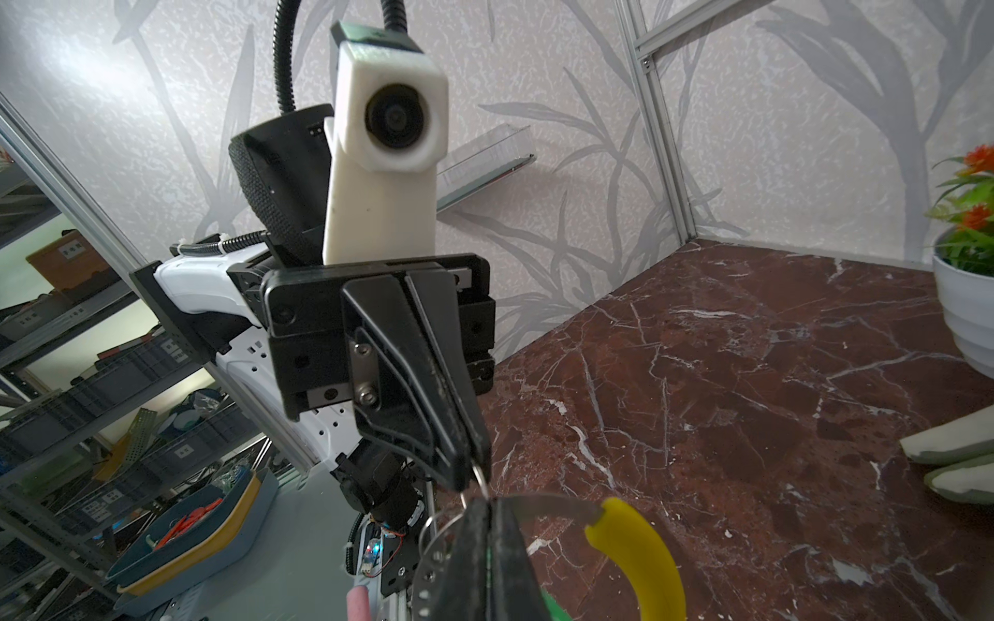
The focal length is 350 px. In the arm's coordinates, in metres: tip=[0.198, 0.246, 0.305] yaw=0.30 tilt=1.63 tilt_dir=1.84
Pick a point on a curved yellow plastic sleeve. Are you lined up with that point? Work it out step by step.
Curved yellow plastic sleeve: at (660, 583)
Going straight down, the gripper lands at: (480, 513)
Error right in the image ≈ 0.038 m
Error up in the image ≈ 0.000 m
Image right, in the arm's axes = (cos(yaw), sin(yaw)) = (cos(0.30), sin(0.30)) = (0.955, 0.296)
Image up, in the arm's axes = (-sin(yaw), cos(yaw)) = (-0.296, 0.955)
Move = error right × image right + error up × image up = 0.038 × (0.955, 0.296) + 0.000 × (-0.296, 0.955) = (0.036, 0.011) m
New position = tip + move = (0.198, 0.246) + (0.036, 0.011) = (0.234, 0.257) m
Length of the move = √(0.036² + 0.011²) = 0.038 m
Lined up (within 0.02 m)? 0.038 ≥ 0.02, so no
